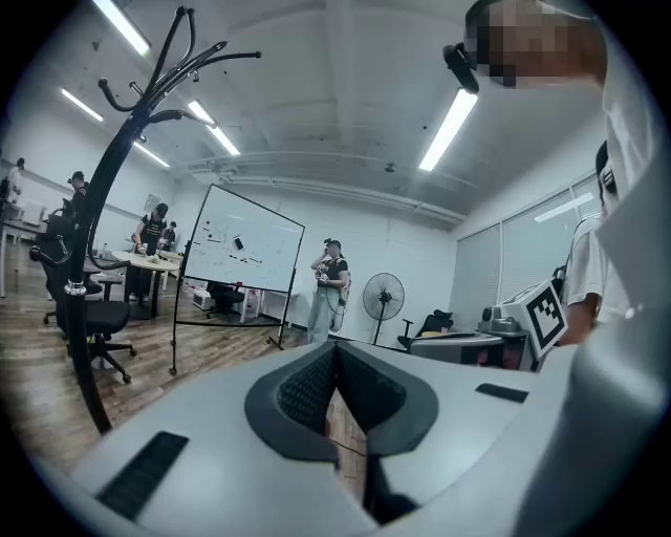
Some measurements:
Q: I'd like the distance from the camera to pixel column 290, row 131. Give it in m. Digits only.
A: 2.531
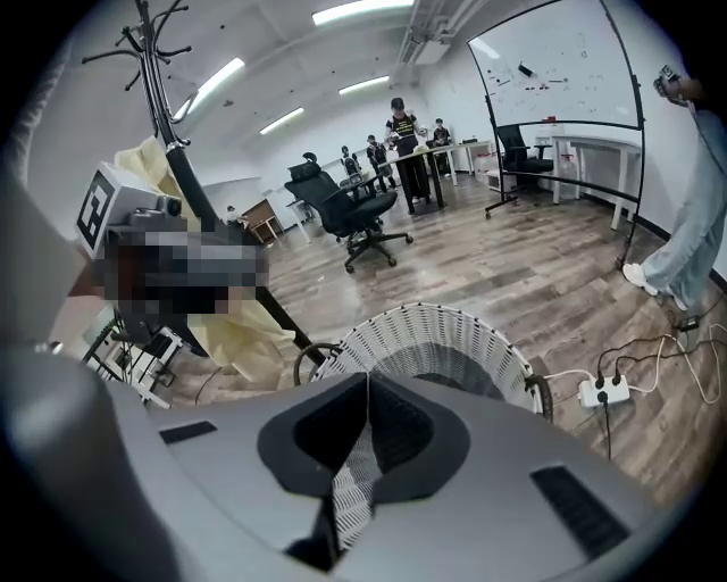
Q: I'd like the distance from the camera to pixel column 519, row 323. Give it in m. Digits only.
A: 0.601
